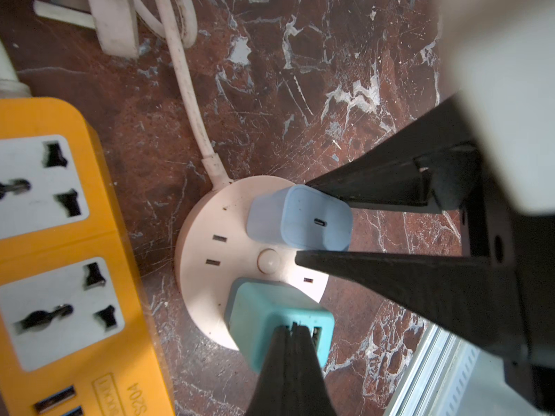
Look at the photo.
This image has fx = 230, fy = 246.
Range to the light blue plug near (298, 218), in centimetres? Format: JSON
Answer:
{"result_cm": 10.7}
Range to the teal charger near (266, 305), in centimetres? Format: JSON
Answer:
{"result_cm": 9.9}
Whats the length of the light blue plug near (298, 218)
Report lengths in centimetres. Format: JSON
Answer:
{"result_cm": 5.6}
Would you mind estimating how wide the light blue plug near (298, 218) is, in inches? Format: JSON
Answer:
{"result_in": 1.1}
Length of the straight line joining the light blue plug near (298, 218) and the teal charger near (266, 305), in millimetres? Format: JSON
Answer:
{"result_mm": 38}
